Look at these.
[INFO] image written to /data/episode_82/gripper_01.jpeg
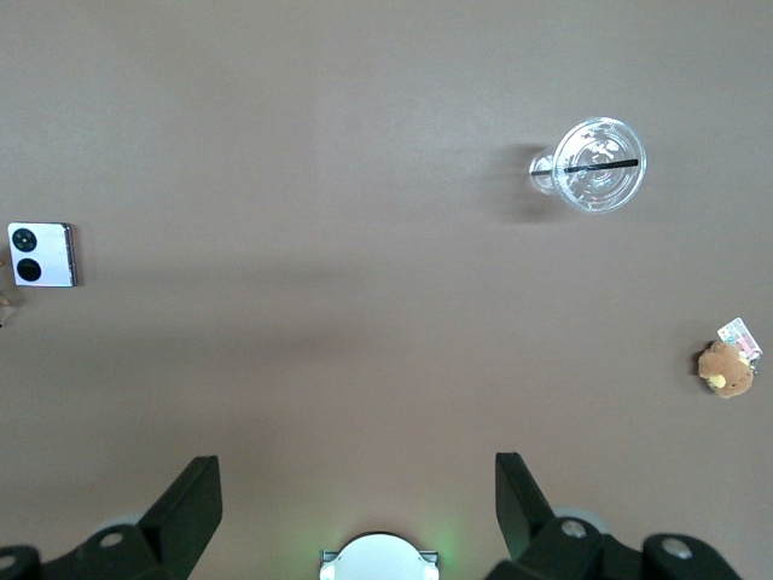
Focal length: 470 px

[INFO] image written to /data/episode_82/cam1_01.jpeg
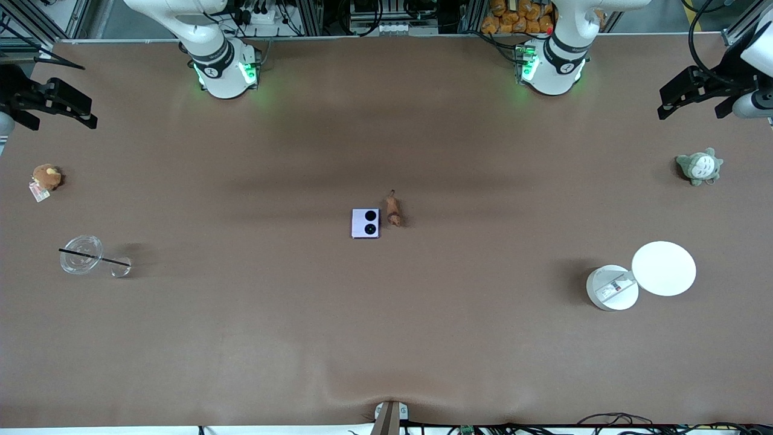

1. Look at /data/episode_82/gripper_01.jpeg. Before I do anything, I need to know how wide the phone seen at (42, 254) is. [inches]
3.3 inches.
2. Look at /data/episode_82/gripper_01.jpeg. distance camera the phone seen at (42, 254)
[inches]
24.3 inches.
